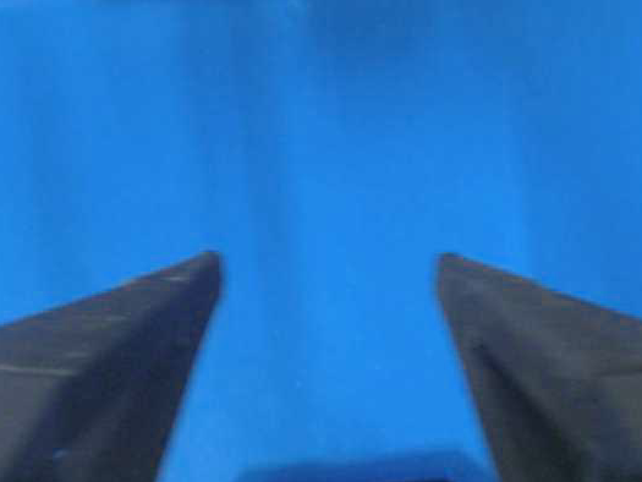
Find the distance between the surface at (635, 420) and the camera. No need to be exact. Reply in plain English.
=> It's roughly 8cm from the lens.
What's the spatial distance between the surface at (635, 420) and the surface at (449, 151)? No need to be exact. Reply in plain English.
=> It's about 22cm.
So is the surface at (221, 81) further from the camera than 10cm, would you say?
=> Yep.
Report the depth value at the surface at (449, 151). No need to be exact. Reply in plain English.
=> About 30cm from the camera.
